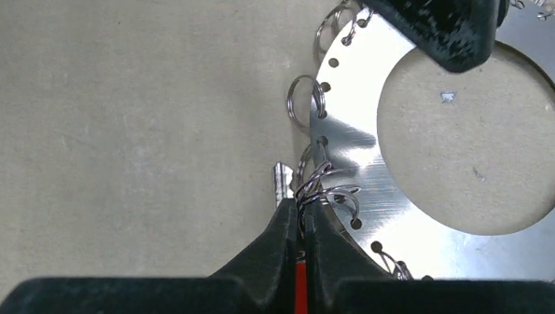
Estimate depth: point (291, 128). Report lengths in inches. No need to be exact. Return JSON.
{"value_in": 7}
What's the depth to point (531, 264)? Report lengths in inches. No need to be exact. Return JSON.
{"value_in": 6}
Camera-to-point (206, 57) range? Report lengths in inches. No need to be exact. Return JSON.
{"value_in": 7}
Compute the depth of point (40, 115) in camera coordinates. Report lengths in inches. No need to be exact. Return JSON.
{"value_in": 7}
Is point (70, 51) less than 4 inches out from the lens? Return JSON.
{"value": false}
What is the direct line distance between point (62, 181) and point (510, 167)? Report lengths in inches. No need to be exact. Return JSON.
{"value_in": 7}
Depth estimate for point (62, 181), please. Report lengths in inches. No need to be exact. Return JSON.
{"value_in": 7}
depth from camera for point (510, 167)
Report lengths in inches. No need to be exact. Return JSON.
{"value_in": 6}
